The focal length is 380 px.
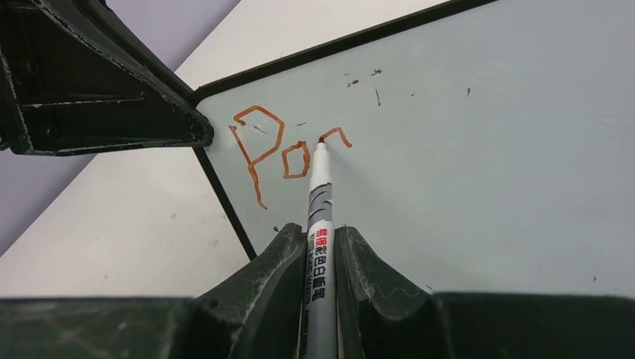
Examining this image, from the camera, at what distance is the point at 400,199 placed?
0.198 metres

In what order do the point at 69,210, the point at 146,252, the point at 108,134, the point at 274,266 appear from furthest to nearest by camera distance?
the point at 69,210 → the point at 146,252 → the point at 108,134 → the point at 274,266

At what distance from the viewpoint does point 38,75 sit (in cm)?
16.6

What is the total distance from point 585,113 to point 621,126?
0.059 ft

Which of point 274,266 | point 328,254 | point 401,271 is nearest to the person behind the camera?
point 274,266

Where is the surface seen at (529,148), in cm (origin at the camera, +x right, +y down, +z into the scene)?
(10.1, -1.5, 17.7)

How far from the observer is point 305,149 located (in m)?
0.193

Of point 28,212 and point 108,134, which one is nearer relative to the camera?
point 108,134

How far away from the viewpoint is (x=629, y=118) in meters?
0.165

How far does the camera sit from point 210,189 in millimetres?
449

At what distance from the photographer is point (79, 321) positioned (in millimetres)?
31

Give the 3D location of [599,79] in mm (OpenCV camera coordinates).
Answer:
(123, -43, 160)

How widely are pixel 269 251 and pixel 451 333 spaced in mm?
83

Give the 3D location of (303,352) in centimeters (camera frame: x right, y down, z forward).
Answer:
(-0.3, 4.3, 9.2)

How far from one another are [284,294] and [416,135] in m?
0.124

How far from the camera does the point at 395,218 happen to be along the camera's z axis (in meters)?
0.204

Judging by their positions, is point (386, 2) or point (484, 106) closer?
point (484, 106)

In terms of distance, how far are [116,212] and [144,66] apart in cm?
36.1

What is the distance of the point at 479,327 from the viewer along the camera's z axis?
0.030m

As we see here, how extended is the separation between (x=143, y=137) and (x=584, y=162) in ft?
0.701

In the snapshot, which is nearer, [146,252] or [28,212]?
[146,252]

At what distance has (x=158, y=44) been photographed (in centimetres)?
62.3

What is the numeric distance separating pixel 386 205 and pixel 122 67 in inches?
5.59
